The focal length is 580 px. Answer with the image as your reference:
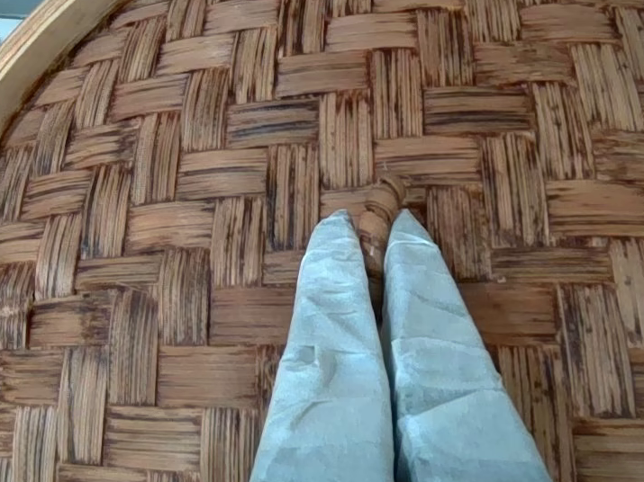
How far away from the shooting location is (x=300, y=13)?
0.198 metres

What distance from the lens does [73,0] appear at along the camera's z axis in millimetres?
199

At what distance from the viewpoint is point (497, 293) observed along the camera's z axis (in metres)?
0.142

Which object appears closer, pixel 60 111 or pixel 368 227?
pixel 368 227

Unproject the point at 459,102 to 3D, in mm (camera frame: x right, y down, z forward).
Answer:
(40, -41, 170)

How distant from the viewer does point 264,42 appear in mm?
196

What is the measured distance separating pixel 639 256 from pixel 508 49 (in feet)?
0.241

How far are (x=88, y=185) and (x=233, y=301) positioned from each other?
0.233 feet

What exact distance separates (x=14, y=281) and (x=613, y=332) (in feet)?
0.556

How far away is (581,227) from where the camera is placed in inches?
5.77

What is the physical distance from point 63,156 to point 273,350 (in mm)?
106

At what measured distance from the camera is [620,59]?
169 millimetres

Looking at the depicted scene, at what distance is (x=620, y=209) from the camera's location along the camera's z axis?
149 mm

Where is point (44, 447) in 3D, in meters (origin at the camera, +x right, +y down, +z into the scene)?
(-0.074, 0.055, 0.155)

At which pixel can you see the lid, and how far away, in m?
[554,186], 0.152 m

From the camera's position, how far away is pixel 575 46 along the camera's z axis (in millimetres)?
173
